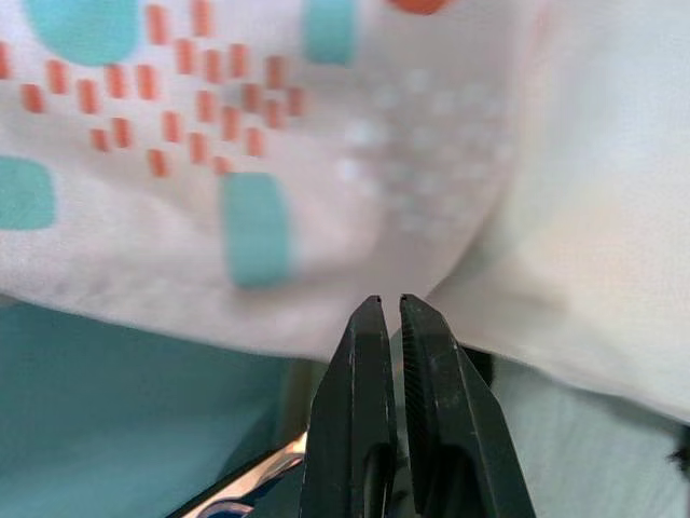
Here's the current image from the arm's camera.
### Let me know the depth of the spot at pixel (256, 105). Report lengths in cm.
About 12.8 cm

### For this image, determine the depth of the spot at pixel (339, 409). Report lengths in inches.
About 2.9 in

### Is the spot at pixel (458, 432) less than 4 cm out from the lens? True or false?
False

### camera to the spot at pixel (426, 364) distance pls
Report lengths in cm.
About 7.9 cm

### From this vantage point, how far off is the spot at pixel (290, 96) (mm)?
About 128 mm

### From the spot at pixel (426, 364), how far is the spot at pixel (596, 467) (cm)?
About 62.8 cm

